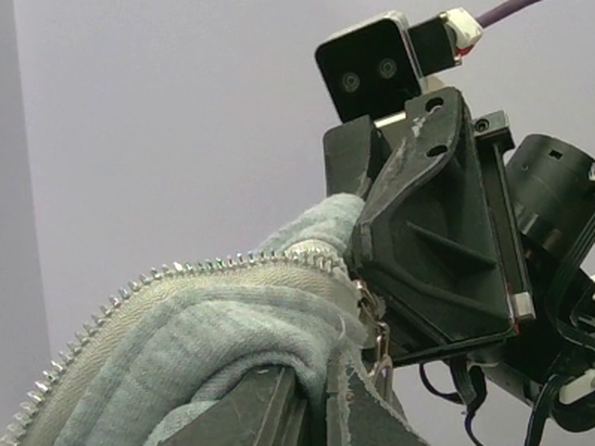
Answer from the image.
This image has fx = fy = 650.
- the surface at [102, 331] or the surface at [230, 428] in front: The surface at [230, 428]
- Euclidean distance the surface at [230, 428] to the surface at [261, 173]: 77.3 centimetres
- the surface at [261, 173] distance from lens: 85.8 centimetres
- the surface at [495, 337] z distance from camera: 21.6 centimetres
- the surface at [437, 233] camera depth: 22.1 centimetres
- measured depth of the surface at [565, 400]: 31.5 centimetres
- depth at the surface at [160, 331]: 12.5 centimetres
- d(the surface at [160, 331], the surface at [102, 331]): 1.1 centimetres
